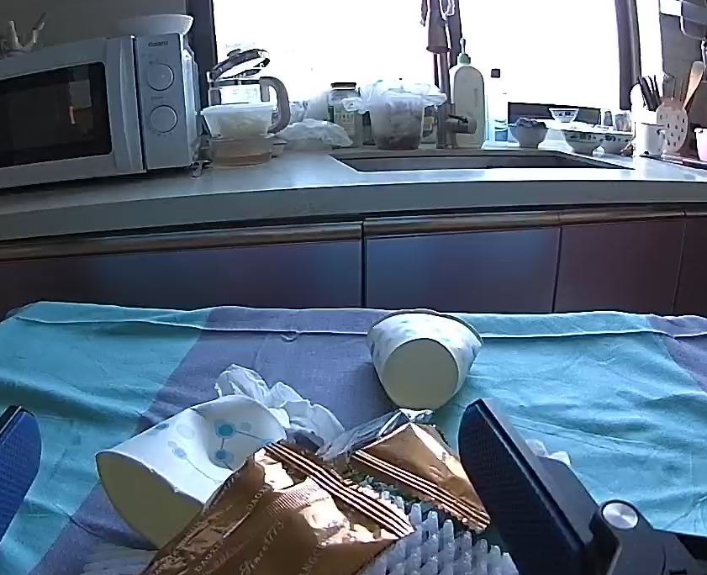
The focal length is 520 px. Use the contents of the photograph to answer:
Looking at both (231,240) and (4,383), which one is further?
(231,240)

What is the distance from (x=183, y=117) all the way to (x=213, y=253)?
11.88 inches

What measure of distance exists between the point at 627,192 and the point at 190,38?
109.7 cm

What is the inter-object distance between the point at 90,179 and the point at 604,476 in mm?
916

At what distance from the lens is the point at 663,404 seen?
33.5 centimetres

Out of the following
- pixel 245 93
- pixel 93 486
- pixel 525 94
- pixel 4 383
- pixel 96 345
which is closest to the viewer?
pixel 93 486

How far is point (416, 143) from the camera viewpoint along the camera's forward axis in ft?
4.032

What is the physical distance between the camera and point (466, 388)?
37.7 cm

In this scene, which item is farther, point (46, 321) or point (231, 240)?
point (231, 240)

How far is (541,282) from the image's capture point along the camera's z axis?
839mm

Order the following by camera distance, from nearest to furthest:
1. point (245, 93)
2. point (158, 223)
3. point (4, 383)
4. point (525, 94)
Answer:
point (4, 383), point (158, 223), point (245, 93), point (525, 94)

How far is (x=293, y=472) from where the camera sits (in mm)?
200

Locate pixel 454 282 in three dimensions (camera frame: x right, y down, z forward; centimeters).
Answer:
(15.9, -0.8, 80.2)

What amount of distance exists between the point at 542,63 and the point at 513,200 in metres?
0.955

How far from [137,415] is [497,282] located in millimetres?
630

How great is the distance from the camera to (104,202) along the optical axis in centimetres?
66.8

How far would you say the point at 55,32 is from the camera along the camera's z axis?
3.316ft

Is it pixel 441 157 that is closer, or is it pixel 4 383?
pixel 4 383

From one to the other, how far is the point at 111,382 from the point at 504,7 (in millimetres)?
1538

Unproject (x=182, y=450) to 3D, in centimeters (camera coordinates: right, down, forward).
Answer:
(-7.9, 7.9, 22.8)

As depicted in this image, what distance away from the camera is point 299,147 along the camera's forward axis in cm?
119.2

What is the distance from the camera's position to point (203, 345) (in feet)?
1.419

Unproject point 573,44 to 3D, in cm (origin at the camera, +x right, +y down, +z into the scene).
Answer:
(76.8, -77.2, 146.8)
